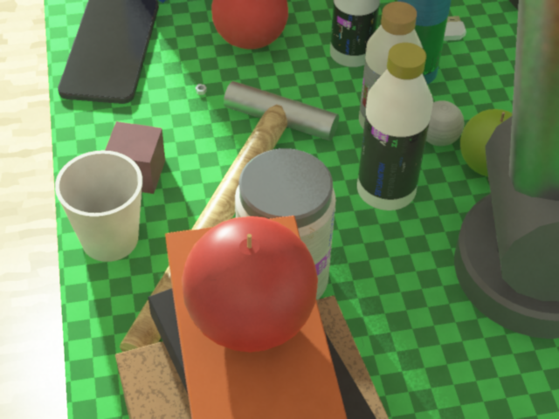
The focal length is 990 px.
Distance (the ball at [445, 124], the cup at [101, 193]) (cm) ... 31.9
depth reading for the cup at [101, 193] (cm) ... 86.0
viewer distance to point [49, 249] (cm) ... 199.3
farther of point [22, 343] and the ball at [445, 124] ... point [22, 343]
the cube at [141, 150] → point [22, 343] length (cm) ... 108.4
